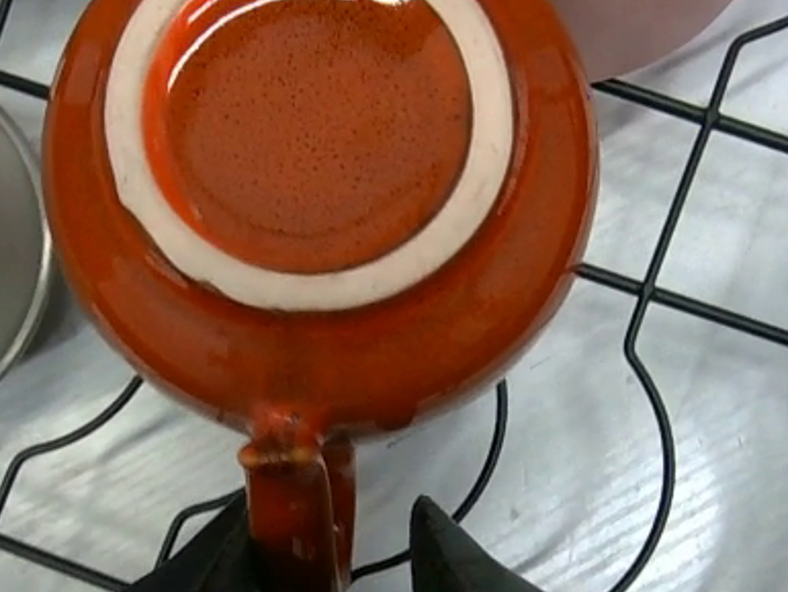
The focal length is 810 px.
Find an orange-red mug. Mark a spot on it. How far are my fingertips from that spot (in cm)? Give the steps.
Where the fingertips would meet: pixel (334, 505), depth ≈ 14.9 cm
Orange-red mug: pixel (322, 158), depth ≈ 10.3 cm
Forward = object depth - fingertip depth = 10.3 - 14.9 = -4.6 cm
Right of the fingertips ≈ -0.1 cm
Down from the fingertips ≈ -5.0 cm
Straight-line distance = √(forward² + right² + down²) = √((-4.6)² + (-0.1)² + (-5.0)²) = 6.8 cm
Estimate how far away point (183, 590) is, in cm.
9.8
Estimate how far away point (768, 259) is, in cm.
17.7
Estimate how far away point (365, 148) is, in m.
0.103
